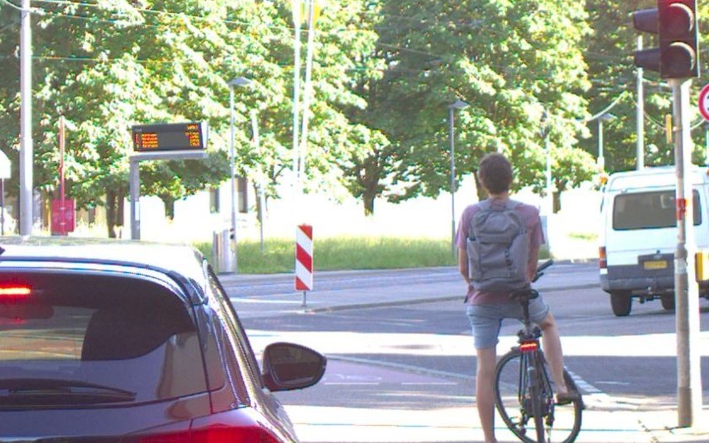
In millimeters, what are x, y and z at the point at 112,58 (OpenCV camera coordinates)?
(-6442, -4301, 78090)

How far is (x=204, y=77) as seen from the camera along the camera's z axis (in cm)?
7939

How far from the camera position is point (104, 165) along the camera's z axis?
75075mm

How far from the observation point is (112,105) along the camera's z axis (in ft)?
251

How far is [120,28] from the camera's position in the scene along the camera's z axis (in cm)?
7800

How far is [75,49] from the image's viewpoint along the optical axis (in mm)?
74982

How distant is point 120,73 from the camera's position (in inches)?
2986

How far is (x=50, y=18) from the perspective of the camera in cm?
7504

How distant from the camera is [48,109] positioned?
76.9m

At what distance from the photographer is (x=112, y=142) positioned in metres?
76.1
